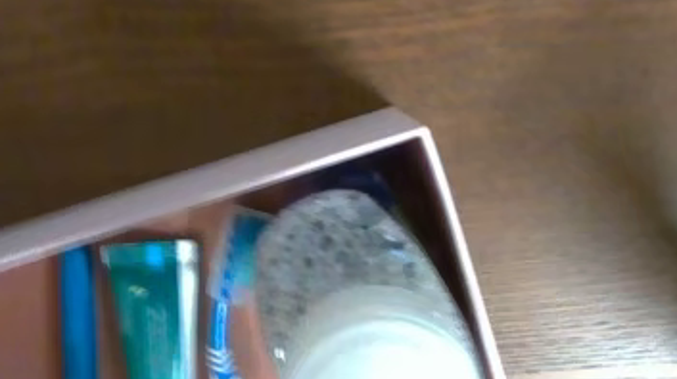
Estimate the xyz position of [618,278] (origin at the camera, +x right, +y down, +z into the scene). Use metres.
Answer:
(0.117, 0.037, 0.254)

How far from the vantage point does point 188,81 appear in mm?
238

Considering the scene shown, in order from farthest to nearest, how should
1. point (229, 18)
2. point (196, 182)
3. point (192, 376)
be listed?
1. point (192, 376)
2. point (229, 18)
3. point (196, 182)

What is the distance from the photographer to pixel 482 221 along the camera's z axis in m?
0.25

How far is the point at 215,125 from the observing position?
24.1 cm

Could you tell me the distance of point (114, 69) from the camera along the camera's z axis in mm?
237

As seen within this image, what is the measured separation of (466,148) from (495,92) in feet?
0.08

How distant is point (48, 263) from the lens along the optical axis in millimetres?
250

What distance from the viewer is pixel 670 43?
0.774 ft

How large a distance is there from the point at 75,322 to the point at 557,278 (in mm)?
196

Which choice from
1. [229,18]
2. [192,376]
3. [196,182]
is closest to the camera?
[196,182]

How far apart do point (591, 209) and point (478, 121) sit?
60 mm

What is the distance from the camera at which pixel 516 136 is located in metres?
0.24

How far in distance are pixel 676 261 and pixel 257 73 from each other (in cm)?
18.7

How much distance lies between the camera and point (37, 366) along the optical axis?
25.9 centimetres

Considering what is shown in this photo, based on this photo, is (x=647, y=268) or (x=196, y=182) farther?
(x=647, y=268)

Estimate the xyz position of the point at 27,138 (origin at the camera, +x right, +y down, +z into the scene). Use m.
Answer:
(-0.118, -0.019, 0.241)

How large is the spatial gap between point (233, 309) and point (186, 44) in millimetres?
105

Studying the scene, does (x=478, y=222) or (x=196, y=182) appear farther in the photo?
(x=478, y=222)

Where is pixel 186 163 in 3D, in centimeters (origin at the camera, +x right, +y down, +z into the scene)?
(-5.8, -1.0, 24.4)

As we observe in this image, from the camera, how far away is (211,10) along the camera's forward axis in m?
0.23
